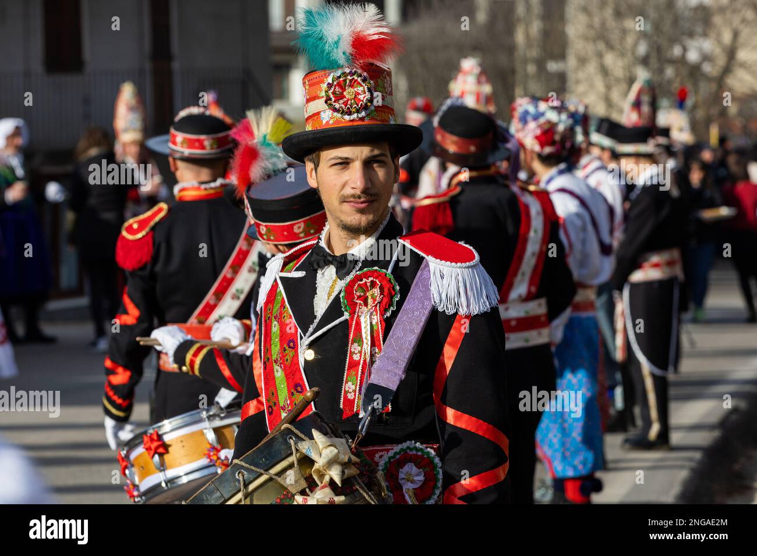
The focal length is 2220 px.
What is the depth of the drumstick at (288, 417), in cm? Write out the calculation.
Edges: (317, 387), (264, 442)
Physical size ≈ 18.2 cm
Size in the image = √((317 − 264)² + (442 − 387)²) = 76 px
Depth = focal length × physical size / size in the image = 2220 × 18.2 / 76 = 531.6 cm
